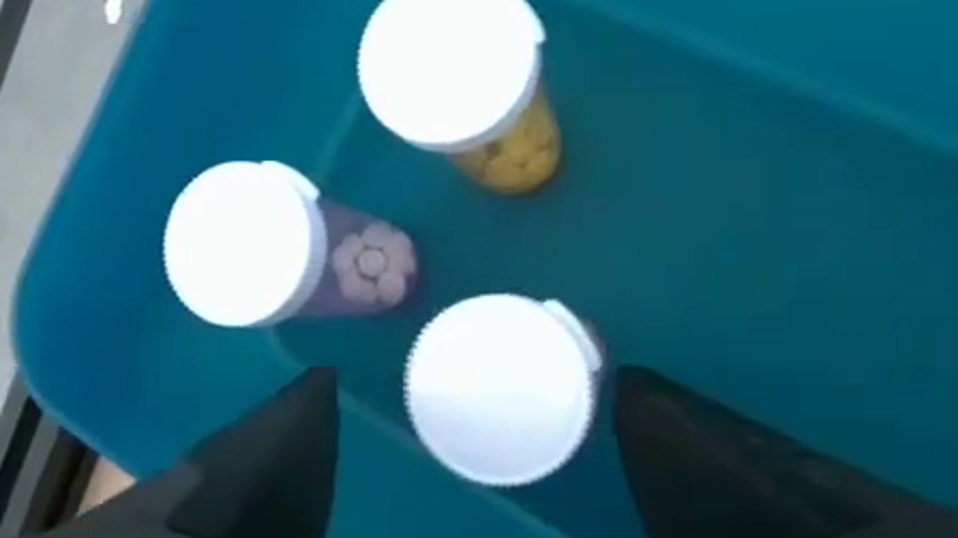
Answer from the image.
Query: Nudging the round white cap at (247, 226) so it sits further from the image's vertical centre line means moving it which way, left or right?
Result: left
Query: Moving sideways, through which edge could the blue bin at (809, 226) leave the frame after the shorter trip: right or left?
Result: right
